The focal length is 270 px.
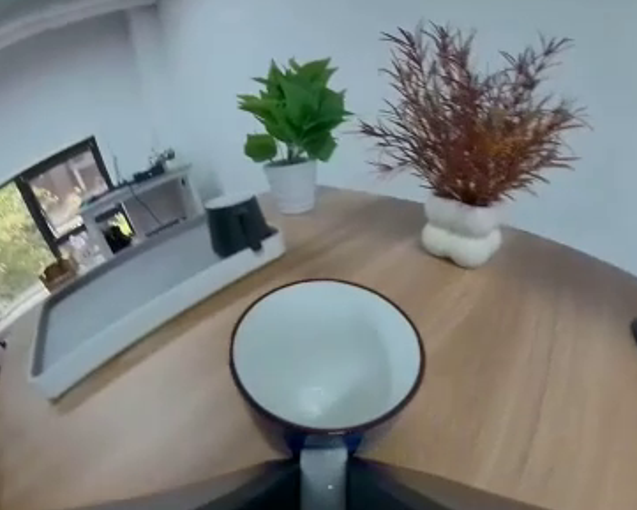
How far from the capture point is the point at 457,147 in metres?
0.259

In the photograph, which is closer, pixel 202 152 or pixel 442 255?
pixel 442 255

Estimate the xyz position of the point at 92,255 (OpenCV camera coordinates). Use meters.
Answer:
(-2.556, -0.145, 2.563)

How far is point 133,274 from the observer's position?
0.404 m

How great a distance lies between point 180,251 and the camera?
1.460 feet

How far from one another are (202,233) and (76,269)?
3.238 metres

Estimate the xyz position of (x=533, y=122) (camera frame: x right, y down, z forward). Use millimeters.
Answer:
(197, -137, 211)

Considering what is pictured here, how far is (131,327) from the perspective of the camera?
261 mm

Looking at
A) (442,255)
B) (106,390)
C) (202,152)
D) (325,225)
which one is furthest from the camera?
(202,152)

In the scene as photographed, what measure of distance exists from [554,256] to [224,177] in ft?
7.588

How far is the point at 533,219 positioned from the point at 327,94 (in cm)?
65.0

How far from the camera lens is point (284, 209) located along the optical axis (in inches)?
22.01

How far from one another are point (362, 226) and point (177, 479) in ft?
1.382

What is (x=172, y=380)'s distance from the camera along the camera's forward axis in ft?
0.703

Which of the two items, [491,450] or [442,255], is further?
[442,255]

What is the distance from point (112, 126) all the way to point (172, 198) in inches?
40.74

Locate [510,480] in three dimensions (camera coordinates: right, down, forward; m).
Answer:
(0.123, 0.131, 0.103)

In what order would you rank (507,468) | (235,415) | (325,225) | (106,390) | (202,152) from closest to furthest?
1. (507,468)
2. (235,415)
3. (106,390)
4. (325,225)
5. (202,152)

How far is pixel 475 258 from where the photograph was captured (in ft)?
0.982

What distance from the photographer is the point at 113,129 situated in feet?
7.908

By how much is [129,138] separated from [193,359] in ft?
10.764

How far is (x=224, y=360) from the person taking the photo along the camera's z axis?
0.752 ft

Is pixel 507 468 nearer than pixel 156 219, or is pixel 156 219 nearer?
pixel 507 468
